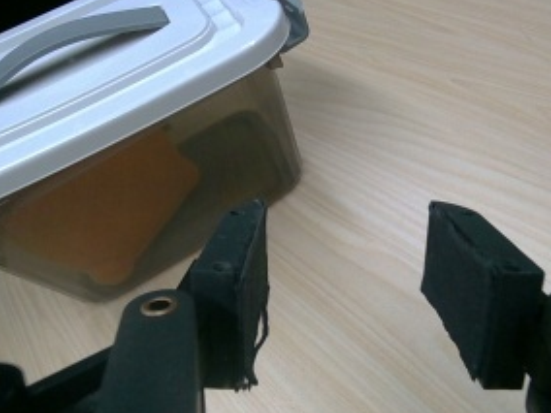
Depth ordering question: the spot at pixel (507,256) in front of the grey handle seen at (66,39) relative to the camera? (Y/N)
Y
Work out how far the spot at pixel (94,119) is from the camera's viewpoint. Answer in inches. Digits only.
8.2
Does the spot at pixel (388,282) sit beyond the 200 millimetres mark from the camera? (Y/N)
Y
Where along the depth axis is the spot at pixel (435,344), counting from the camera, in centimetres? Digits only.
22.9
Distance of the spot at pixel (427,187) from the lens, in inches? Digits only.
11.4
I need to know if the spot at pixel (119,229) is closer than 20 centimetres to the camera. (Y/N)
N
